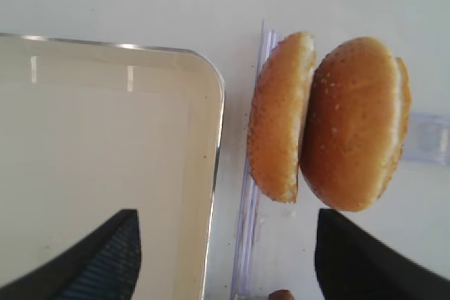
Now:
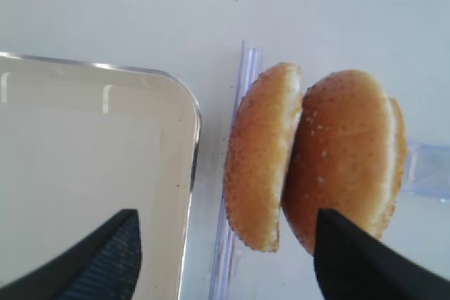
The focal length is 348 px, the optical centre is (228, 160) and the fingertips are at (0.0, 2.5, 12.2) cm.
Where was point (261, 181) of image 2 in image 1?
[280, 128]
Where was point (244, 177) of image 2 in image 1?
[266, 127]
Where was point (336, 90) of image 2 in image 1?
[346, 52]
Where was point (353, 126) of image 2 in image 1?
[362, 80]
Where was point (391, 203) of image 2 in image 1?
[398, 146]
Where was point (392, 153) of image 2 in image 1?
[398, 101]
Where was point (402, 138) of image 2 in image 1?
[407, 88]
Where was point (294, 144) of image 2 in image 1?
[310, 100]
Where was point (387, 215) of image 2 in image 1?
[396, 157]
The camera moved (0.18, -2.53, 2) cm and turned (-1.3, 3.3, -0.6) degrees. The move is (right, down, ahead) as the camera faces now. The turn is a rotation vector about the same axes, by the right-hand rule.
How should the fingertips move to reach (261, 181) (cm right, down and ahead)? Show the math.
In image 1: (280, 128)
Lens distortion: small
Corrected for the turn = (280, 128) rotated by (1.3, -3.3, 0.6) degrees = (260, 121)
Disparity in y = 121 - 181 = -60 px
Pixels from centre = 121 - 160 = -39 px
Depth = (focal length · move down - pixels from centre · move ahead) / disparity = (348 · (-2.53) - (-39) · 2) / (-60) = (-880.44 - (-78)) / (-60) = -802.44 / (-60) = 13.4 cm
Right of the camera = (x - centre x) · depth / focal length = (261 - 228) · 13.4 / 348 = 1.3 cm
Down from the camera = (y - centre y) · depth / focal length = (181 - 160) · 13.4 / 348 = 0.8 cm
From the fingertips = (right, down, depth) - fingertips = (1.3, 0.8, 13.4) - (0.0, 2.5, 12.2) = (1.3, -1.7, 1.2) cm
Between the fingers? no
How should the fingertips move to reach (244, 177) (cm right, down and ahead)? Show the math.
In image 1: (266, 127)
Lens distortion: small
Corrected for the turn = (266, 127) rotated by (1.3, -3.3, 0.6) degrees = (246, 119)
Disparity in y = 119 - 177 = -58 px
Pixels from centre = 119 - 160 = -41 px
Depth = (focal length · move down - pixels from centre · move ahead) / disparity = (348 · (-2.53) - (-41) · 2) / (-58) = (-880.44 - (-82)) / (-58) = -798.44 / (-58) = 13.8 cm
Right of the camera = (x - centre x) · depth / focal length = (244 - 228) · 13.8 / 348 = 0.6 cm
Down from the camera = (y - centre y) · depth / focal length = (177 - 160) · 13.8 / 348 = 0.7 cm
From the fingertips = (right, down, depth) - fingertips = (0.6, 0.7, 13.8) - (0.0, 2.5, 12.2) = (0.6, -1.8, 1.6) cm
Between the fingers? no
